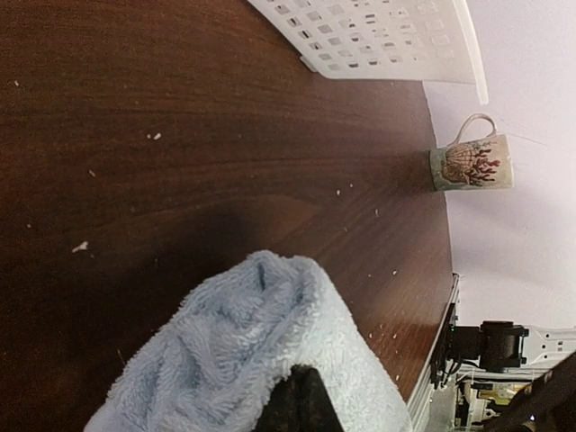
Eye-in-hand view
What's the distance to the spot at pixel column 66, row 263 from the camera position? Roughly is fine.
7 centimetres

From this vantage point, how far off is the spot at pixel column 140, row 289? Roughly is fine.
9 centimetres

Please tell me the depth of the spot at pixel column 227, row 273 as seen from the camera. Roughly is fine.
11 centimetres

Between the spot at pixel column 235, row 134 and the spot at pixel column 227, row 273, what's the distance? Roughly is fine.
6 centimetres

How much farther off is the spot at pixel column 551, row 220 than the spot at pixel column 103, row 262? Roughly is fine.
41 centimetres

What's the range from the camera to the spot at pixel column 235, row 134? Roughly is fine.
13 centimetres

